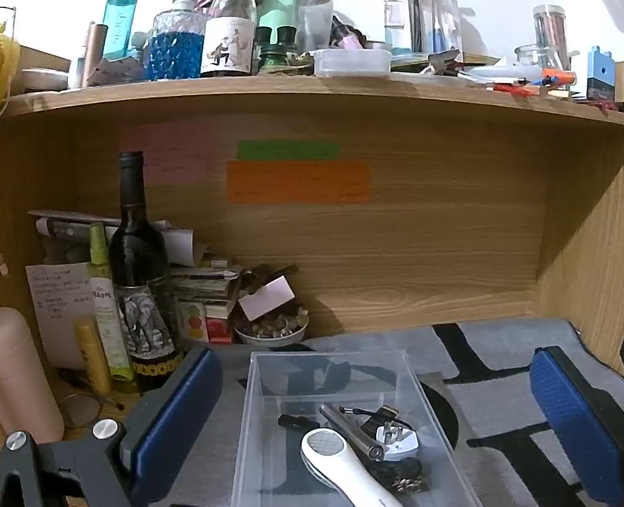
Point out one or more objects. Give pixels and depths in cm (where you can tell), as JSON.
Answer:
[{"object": "silver metal cylinder", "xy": [350, 430], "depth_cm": 31.9}, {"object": "wine bottle", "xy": [140, 276], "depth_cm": 36.5}, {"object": "clear plastic bin", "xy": [255, 465]}, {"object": "cluttered wooden shelf", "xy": [315, 94], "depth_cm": 30.5}, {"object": "pink flask", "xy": [13, 379]}, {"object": "white plug adapter", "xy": [394, 444], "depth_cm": 30.3}]

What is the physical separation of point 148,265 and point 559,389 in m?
0.377

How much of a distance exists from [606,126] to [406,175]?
30.2 centimetres

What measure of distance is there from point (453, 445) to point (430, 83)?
0.354 m

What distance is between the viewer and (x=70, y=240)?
405 millimetres

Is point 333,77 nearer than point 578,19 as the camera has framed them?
Yes

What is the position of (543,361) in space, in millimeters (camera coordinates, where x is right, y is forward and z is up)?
(67, 92, -33)

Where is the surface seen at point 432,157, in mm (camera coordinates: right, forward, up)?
(179, 529, 145)

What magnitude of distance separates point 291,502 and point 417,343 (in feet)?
1.043

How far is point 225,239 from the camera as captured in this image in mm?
553

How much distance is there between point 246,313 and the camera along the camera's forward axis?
49.9 cm

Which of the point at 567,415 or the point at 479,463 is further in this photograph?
the point at 479,463

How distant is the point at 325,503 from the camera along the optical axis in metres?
0.270

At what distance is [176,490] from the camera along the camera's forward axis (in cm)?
27.6

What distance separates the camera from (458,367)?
459mm

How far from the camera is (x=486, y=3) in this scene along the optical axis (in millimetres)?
472

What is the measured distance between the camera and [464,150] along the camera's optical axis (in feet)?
1.727

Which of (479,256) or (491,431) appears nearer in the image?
(491,431)
